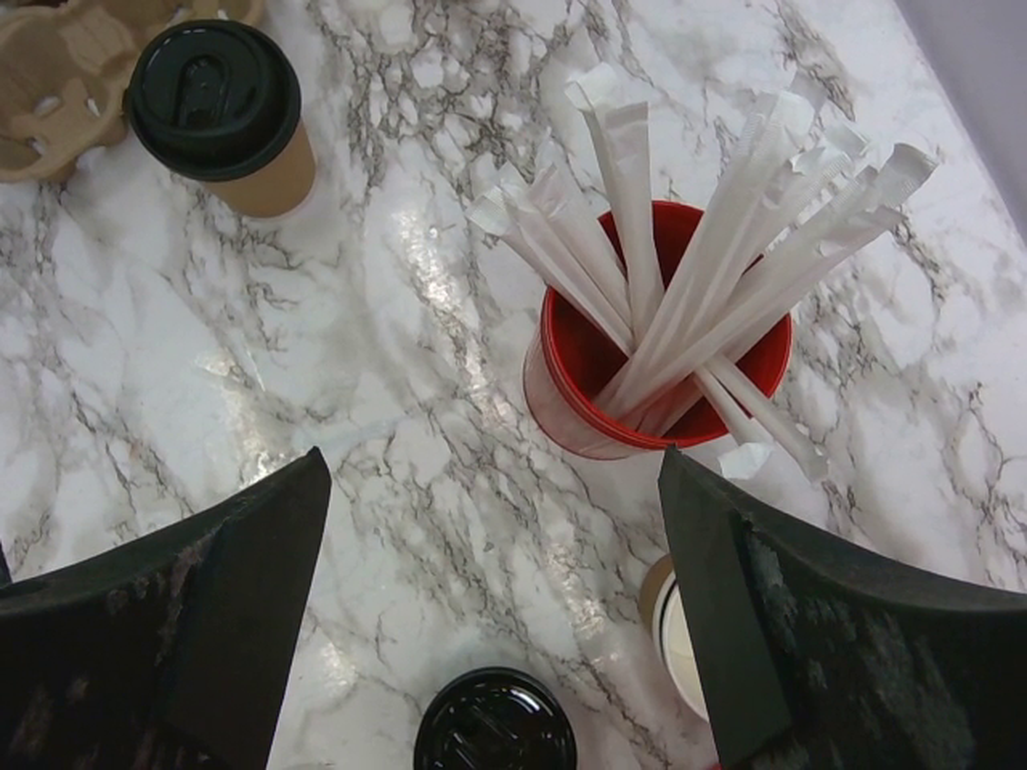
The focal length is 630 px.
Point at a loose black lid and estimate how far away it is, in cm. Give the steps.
Pixel: (495, 725)
Endpoints: (422, 718), (567, 718)
Size in pixels = 567 − 422 = 145 px
Real size ≈ 8.0 cm
Depth = focal length × real size ÷ size in pixels = 630 × 8.0 ÷ 145 = 34.8 cm
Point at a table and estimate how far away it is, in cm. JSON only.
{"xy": [491, 457], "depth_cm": 40.3}
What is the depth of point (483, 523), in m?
0.396
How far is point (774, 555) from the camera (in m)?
0.086
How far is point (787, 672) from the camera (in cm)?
8.2
